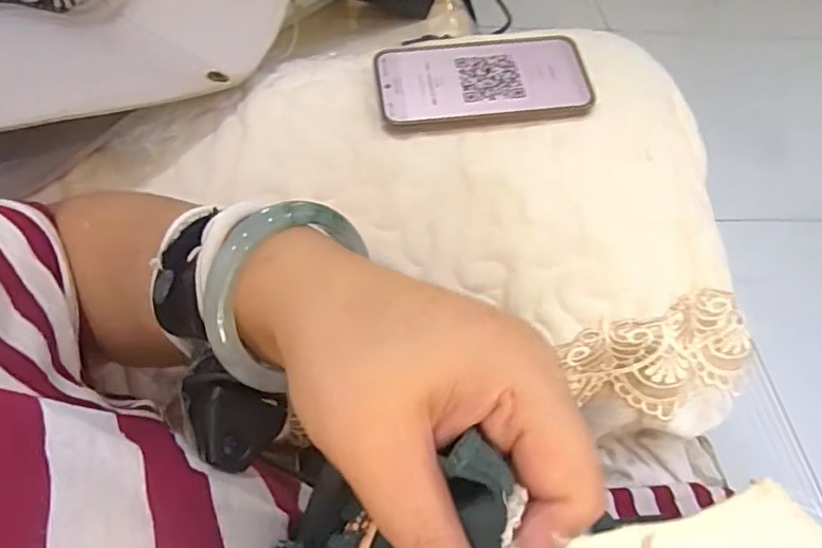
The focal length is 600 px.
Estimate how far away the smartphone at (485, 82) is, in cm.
42.9
